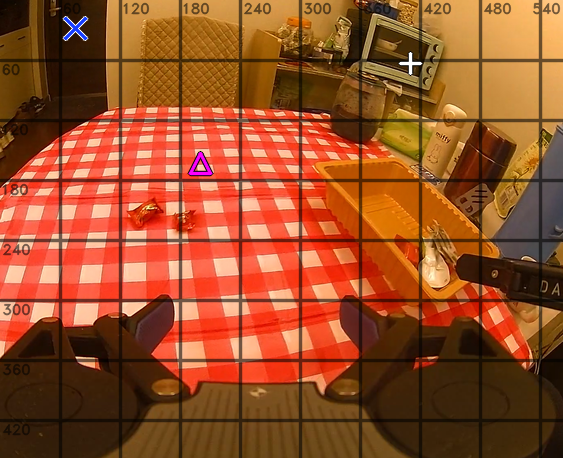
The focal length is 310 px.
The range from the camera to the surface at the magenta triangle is 513 mm.
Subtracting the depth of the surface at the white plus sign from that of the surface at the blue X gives 666 mm.
